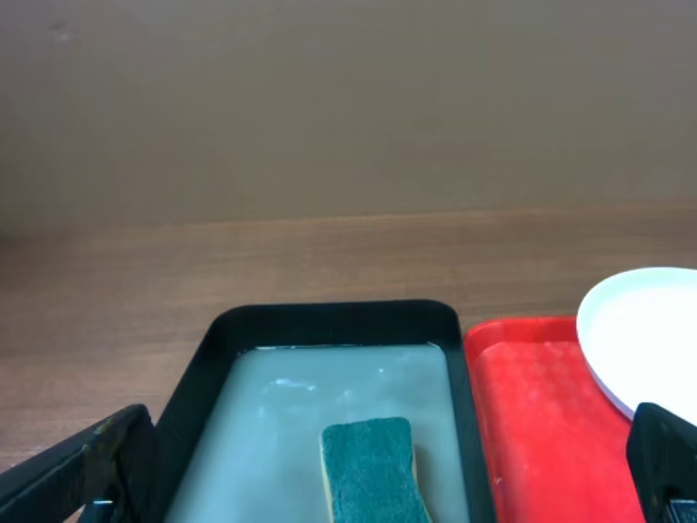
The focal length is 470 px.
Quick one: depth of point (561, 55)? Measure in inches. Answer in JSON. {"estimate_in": 20.4}
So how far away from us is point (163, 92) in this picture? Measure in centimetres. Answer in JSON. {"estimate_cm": 57.8}
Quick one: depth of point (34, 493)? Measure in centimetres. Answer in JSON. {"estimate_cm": 6.8}
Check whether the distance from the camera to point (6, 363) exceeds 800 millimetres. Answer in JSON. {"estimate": false}
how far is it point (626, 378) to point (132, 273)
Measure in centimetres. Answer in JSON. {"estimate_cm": 49.7}
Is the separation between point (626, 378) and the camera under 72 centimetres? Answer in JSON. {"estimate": true}
